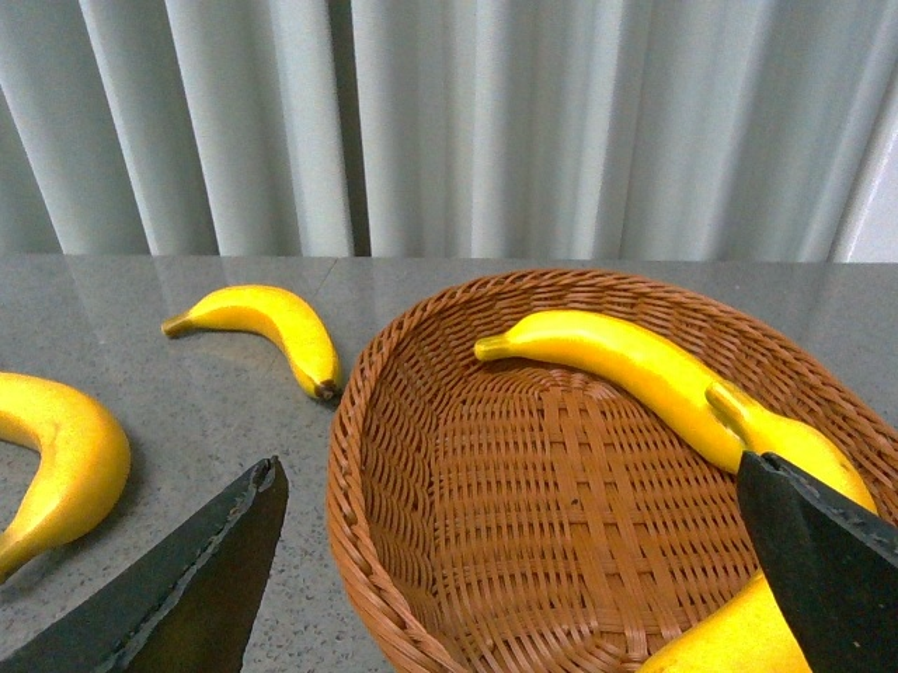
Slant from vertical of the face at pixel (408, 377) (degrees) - 24 degrees
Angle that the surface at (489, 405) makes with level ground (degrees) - 3 degrees
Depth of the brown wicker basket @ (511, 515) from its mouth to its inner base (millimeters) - 55 mm
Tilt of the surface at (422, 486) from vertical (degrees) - 38 degrees
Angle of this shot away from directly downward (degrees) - 61 degrees
